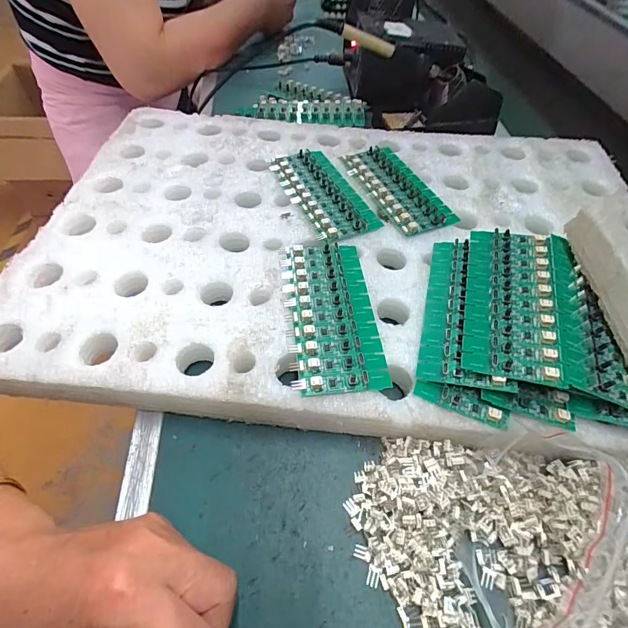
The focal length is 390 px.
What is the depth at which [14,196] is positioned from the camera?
1.480 metres

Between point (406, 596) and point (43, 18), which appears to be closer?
point (406, 596)

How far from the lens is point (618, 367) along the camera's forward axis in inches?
10.16

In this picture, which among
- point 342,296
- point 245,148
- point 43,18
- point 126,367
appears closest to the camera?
point 126,367

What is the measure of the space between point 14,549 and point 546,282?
1.182ft

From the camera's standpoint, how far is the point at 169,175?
0.413 metres

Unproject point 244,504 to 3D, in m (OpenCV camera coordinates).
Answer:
(-0.045, 0.123, 0.253)

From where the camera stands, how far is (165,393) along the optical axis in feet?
0.852

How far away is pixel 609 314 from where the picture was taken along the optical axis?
0.888 ft

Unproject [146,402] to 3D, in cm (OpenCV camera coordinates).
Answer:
(-11.5, 6.1, 27.2)

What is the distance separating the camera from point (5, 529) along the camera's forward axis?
0.203 m

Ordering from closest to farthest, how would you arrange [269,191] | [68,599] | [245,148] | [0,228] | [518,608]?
[68,599] → [518,608] → [269,191] → [245,148] → [0,228]

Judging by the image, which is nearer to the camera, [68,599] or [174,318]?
[68,599]

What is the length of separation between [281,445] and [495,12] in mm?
1108

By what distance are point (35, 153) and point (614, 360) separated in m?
1.635

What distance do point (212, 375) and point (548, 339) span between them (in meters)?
0.226

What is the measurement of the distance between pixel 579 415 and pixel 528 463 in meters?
0.047

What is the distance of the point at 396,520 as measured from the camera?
0.794ft

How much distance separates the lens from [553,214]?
387mm

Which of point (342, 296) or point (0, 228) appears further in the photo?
point (0, 228)

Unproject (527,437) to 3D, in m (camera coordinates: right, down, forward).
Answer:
(0.138, 0.080, 0.254)

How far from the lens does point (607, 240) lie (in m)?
0.270

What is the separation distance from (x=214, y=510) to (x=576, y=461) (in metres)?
0.239
